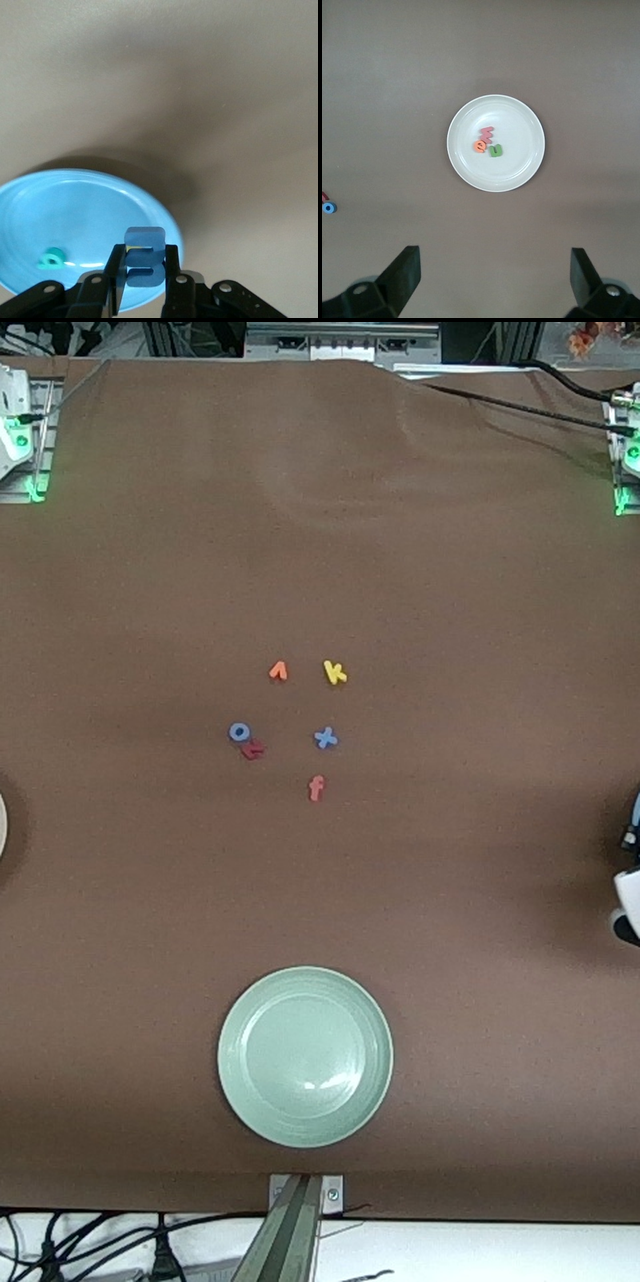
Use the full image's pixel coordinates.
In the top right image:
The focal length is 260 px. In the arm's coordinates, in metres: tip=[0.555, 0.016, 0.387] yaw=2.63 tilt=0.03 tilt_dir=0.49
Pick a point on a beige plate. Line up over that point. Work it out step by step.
Beige plate: at (519, 166)
Where the gripper would land: (510, 162)
Error right in the picture ≈ 0.019 m
Error up in the picture ≈ -0.009 m
Picture right, in the arm's axes = (cos(yaw), sin(yaw)) = (cos(2.63), sin(2.63)) = (-0.872, 0.490)
Picture up, in the arm's axes = (-sin(yaw), cos(yaw)) = (-0.490, -0.872)
Move = error right × picture right + error up × picture up = 0.019 × (-0.872, 0.490) + (-0.009) × (-0.490, -0.872) = (-0.012, 0.017) m
Goal = tip + move = (0.555, 0.016) + (-0.012, 0.017) = (0.543, 0.033) m
Length of the move = √((-0.012)² + 0.017²) = 0.021 m
Lined up before moving (within 0.02 m)? 0.021 ≥ 0.02, so no
